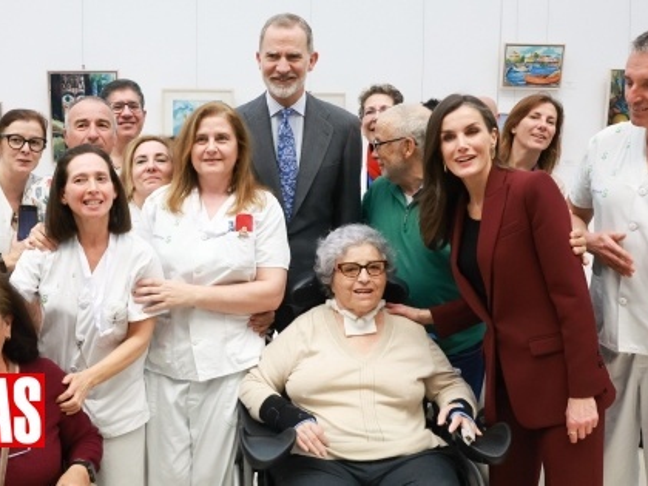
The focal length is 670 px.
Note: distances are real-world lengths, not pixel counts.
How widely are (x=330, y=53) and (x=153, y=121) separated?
1.57 m

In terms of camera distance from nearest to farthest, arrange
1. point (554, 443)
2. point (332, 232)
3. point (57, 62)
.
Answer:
point (554, 443) → point (332, 232) → point (57, 62)

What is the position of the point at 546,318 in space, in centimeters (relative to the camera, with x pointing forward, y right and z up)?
(209, 69, -24)

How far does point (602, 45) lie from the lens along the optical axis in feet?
18.2

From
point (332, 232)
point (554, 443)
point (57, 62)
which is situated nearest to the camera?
point (554, 443)

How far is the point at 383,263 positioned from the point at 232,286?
0.57 metres

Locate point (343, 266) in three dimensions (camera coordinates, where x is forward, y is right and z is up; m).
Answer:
(2.53, 0.07, -0.09)

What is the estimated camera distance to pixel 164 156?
2.91 m

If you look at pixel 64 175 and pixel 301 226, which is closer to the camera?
pixel 64 175

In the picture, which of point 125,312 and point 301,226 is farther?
point 301,226

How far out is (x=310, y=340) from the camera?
2.52 m

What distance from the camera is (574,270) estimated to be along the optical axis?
202 cm

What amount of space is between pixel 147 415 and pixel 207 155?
0.95m

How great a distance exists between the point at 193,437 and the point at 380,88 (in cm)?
252

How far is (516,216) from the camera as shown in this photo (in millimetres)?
2064

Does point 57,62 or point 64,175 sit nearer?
point 64,175

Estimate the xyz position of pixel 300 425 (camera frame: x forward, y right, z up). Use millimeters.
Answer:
(2238, -79, -604)

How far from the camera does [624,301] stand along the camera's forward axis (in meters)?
2.27

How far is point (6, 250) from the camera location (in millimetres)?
2673

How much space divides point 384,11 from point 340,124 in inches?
117

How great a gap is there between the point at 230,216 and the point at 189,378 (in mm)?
606

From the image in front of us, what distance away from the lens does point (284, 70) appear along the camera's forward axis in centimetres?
284

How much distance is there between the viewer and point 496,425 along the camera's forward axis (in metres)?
2.19
